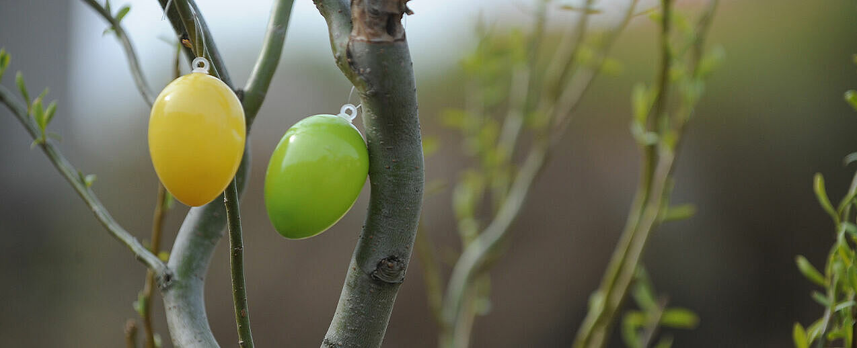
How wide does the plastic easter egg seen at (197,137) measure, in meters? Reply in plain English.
The physical width of the plastic easter egg seen at (197,137) comes out to 0.04 m.
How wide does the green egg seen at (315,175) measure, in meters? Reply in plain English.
The physical width of the green egg seen at (315,175) comes out to 0.04 m.
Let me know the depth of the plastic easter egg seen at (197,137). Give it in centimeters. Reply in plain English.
The camera is separated from the plastic easter egg seen at (197,137) by 34 cm.
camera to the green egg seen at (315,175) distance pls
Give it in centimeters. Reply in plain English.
The green egg seen at (315,175) appears at a camera distance of 37 cm.
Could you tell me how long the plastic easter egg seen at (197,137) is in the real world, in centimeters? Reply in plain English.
In the real world, the longest dimension of the plastic easter egg seen at (197,137) is about 6 cm.
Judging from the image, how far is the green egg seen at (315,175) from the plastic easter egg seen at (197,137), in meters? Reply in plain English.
Between the green egg seen at (315,175) and the plastic easter egg seen at (197,137), the distance is 0.05 m.
